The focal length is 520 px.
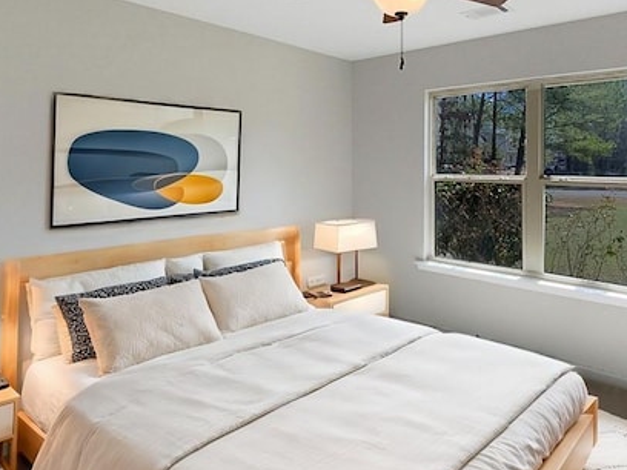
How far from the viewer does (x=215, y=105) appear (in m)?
3.75

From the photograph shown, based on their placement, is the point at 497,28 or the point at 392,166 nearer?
the point at 497,28

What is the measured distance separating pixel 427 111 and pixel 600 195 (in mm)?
1564

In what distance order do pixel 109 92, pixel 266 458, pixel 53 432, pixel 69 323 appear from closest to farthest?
pixel 266 458
pixel 53 432
pixel 69 323
pixel 109 92

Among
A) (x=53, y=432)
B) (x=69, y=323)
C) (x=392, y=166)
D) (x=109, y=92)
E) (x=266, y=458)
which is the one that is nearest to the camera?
(x=266, y=458)

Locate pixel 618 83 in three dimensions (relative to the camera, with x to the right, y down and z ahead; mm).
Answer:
(2039, -1011, 3318)

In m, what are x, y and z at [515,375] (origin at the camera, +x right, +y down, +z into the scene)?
(0.93, 0.65, 2.31)

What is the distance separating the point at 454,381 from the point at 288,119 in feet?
8.83

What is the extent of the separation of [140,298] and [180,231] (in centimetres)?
93

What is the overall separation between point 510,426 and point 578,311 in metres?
1.93

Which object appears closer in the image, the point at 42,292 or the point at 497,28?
the point at 42,292

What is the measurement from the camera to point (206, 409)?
2053 mm

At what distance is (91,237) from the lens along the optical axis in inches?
126

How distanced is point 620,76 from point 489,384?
7.80ft

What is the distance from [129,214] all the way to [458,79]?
8.67 ft

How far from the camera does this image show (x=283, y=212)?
427 cm

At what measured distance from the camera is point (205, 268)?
3.52 m

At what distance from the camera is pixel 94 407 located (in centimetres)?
215

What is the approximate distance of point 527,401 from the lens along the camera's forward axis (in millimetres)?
2094

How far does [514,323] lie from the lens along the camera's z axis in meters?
3.87

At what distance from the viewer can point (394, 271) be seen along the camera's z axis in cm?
466

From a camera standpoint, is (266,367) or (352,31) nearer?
(266,367)

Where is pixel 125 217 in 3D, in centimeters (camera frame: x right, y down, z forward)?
(-115, -11, 331)
